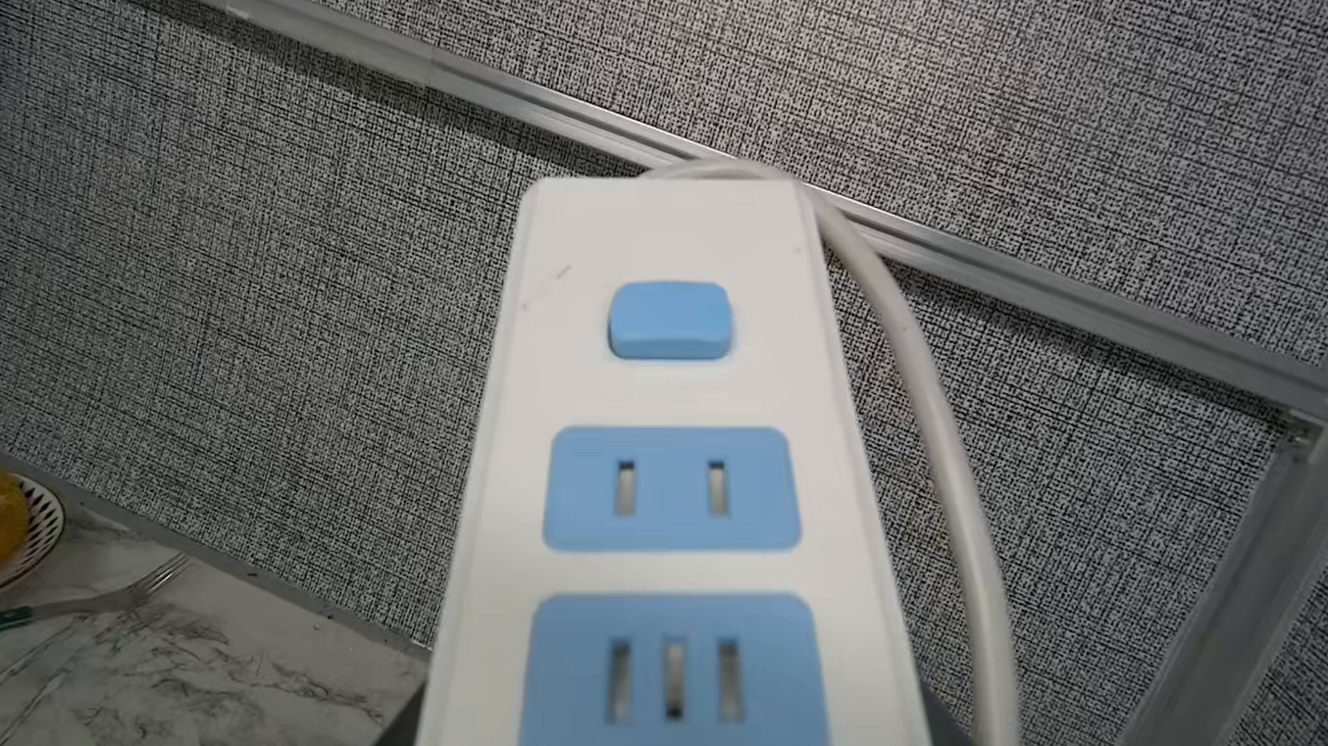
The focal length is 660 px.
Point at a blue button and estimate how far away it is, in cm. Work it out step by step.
Location: (669, 320)
Edges: (609, 320), (732, 320)
Size in the image = 732 - 609 = 123 px
Physical size ~ 1.9 cm
Depth = focal length * physical size / size in the image = 660 * 1.9 / 123 = 10.2 cm
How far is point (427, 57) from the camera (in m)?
0.525
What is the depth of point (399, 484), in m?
0.601
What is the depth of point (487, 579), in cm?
8.1
